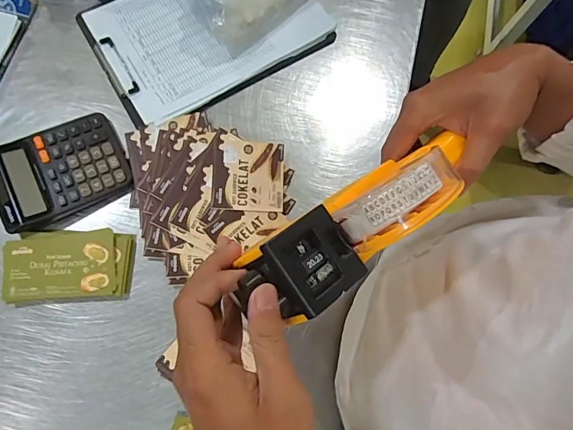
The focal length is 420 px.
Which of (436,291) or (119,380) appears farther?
(119,380)

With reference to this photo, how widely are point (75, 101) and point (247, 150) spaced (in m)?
0.251

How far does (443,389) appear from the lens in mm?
273

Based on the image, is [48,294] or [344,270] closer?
[344,270]

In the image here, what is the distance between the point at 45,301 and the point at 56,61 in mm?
334

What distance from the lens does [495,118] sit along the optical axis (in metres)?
0.308

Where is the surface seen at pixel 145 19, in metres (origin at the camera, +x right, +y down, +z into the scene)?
(-0.204, -0.282, 0.590)

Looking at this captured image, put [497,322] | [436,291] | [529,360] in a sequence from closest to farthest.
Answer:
[529,360], [497,322], [436,291]

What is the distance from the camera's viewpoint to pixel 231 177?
526 mm

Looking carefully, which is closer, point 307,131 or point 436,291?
point 436,291

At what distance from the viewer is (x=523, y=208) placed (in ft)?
1.383

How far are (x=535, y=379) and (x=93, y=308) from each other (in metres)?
0.458

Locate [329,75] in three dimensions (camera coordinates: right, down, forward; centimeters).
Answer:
(6.0, -19.6, 59.1)

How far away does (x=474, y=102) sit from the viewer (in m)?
0.313

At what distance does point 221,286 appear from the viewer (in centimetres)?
24.6

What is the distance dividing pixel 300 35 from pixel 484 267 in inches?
17.04

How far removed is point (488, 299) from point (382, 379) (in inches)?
4.58

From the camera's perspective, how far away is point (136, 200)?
0.523 m

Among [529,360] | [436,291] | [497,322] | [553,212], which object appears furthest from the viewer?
[553,212]

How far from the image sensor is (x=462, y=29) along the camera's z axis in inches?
57.52

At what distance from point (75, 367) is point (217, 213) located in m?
0.247

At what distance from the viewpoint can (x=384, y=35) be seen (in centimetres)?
61.0

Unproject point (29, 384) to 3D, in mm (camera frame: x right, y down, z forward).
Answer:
(-302, 199, 472)
